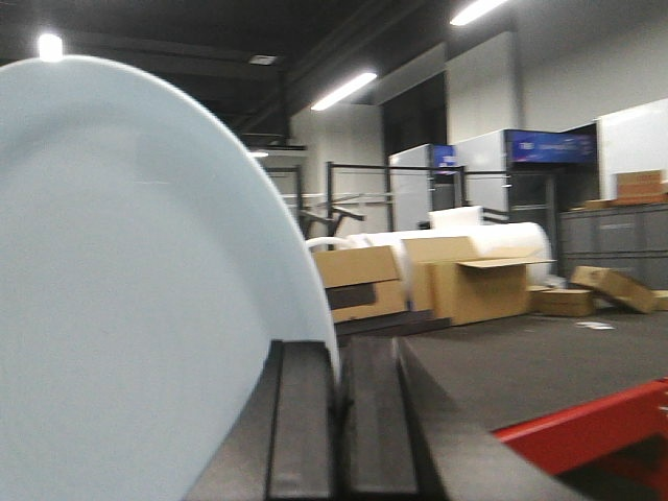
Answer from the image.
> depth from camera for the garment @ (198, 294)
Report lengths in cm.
garment not visible
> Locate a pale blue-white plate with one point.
(136, 292)
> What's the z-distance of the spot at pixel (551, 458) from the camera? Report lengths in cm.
84.2 centimeters
